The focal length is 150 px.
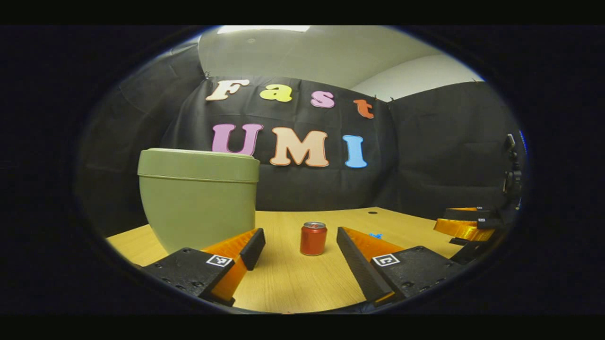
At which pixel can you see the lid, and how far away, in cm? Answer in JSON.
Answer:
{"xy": [198, 165], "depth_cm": 16.7}

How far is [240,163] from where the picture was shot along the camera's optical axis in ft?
0.64

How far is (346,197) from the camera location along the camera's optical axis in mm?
921

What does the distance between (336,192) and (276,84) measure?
3.337 ft

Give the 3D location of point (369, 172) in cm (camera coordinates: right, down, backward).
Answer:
(45.8, 0.1, -94.2)

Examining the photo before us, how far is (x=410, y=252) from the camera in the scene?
0.06m

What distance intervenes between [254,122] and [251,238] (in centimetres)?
89.5

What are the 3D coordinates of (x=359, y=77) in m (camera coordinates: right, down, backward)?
(0.944, -1.769, -1.828)

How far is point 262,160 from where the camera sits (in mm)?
834

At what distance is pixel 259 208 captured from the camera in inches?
32.44

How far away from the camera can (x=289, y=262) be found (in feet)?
0.90

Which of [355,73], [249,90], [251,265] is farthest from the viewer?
[355,73]

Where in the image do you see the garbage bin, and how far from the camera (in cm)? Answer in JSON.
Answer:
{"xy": [198, 198], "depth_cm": 16.7}

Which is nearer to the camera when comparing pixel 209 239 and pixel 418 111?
pixel 209 239

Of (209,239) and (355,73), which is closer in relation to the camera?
(209,239)

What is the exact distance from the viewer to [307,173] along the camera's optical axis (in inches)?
34.83

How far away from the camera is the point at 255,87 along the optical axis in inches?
36.02

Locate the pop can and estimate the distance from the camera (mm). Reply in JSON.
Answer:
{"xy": [313, 238], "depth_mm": 297}

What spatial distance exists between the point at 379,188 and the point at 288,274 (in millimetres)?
918

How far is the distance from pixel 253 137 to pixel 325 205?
65.1cm
